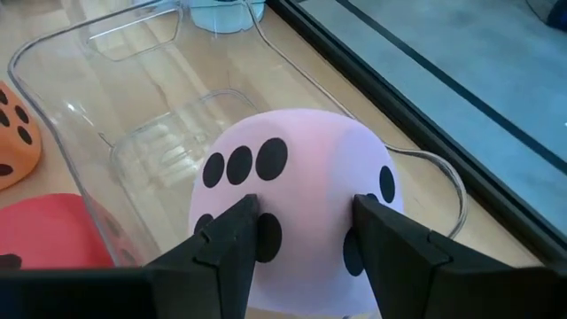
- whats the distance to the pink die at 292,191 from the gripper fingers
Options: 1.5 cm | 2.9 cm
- 1.5 cm
